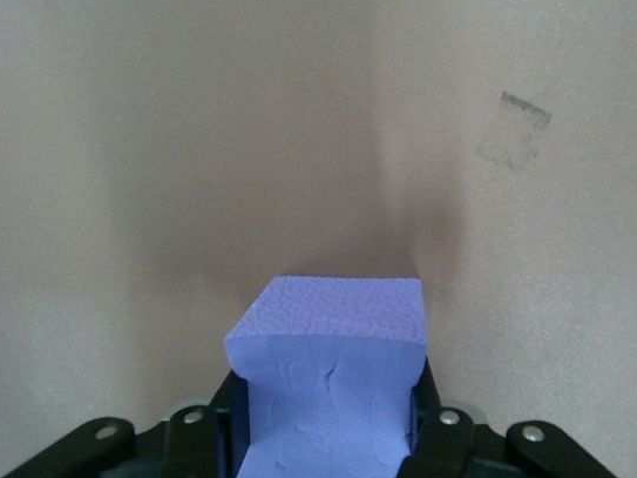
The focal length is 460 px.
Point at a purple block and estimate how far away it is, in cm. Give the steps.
Position in the image: (327, 351)
Edge pixels: (249, 388), (411, 388)
Span in pixels = 411 - 249 = 162 px
Real span ≈ 4.9 cm
Distance = focal length * real span / span in pixels = 460 * 4.9 / 162 = 13.9 cm
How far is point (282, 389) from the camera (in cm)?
13.8
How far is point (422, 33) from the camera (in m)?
0.17
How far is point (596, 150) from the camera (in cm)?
16.6
